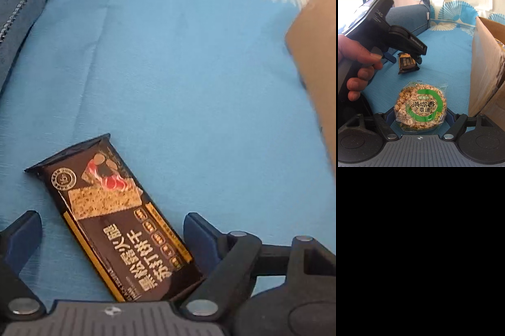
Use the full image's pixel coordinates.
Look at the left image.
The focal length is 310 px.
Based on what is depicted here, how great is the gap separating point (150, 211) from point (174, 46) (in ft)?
0.536

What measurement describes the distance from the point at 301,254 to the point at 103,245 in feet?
0.295

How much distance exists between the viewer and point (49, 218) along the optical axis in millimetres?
158

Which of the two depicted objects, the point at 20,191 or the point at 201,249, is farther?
the point at 20,191

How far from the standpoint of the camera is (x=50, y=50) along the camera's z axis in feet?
0.739

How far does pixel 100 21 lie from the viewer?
0.254 metres

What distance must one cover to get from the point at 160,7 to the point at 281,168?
0.199 metres

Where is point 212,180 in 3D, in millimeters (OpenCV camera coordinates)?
(29, 8, 196)

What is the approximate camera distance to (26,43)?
8.87 inches

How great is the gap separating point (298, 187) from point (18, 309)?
20.5 cm

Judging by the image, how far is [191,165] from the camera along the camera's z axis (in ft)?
0.650

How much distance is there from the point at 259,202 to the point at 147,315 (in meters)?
0.152

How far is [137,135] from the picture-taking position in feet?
0.653

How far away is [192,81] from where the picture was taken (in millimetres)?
237

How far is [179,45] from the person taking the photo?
0.840 ft

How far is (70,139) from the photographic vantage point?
18.7 centimetres

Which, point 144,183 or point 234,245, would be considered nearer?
point 234,245

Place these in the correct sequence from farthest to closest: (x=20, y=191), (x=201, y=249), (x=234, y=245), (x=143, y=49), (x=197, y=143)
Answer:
1. (x=143, y=49)
2. (x=197, y=143)
3. (x=20, y=191)
4. (x=201, y=249)
5. (x=234, y=245)

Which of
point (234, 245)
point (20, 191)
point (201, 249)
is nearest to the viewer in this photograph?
point (234, 245)

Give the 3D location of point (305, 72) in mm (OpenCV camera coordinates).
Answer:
(145, -93, 280)

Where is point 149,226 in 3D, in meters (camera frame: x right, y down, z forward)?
(-0.009, 0.029, 0.151)

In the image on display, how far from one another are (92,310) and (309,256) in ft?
0.229

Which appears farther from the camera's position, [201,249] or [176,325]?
[201,249]
